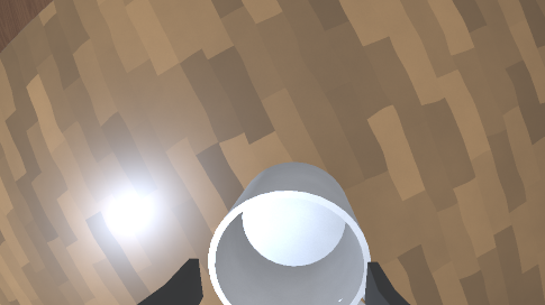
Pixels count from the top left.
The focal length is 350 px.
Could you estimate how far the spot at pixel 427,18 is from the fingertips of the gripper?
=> roughly 7.1 in
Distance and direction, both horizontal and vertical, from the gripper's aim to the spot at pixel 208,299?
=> left: 2.4 in; down: 2.5 in
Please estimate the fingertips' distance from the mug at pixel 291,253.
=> roughly 3.3 in
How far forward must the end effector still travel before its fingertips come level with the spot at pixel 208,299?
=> roughly 3.3 in
